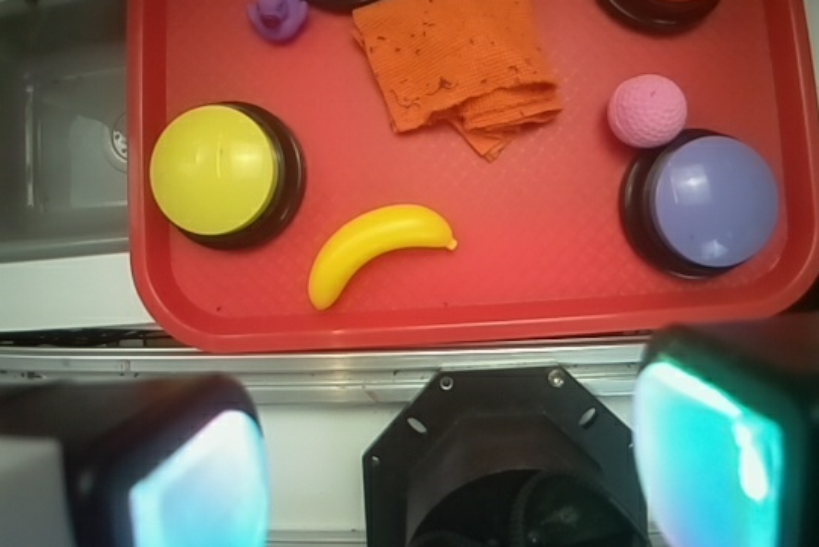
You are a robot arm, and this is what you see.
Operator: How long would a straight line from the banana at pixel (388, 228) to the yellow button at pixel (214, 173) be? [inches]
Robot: Approximately 3.8 inches.
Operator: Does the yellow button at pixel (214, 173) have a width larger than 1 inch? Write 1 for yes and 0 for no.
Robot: 1
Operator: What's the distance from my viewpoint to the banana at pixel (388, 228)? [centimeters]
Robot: Approximately 28.2 centimeters.
